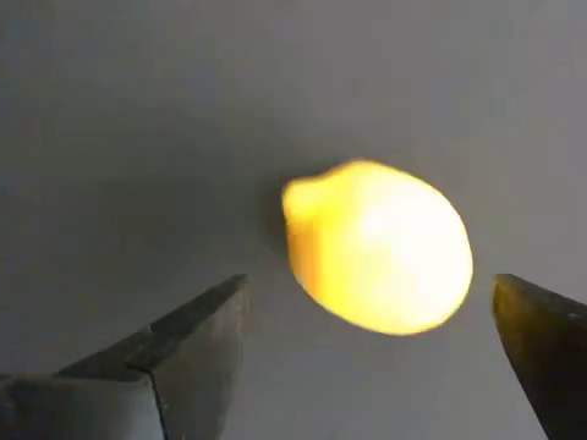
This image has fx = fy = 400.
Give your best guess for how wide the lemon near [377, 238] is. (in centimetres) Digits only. 5.8
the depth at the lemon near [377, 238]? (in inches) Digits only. 4.6
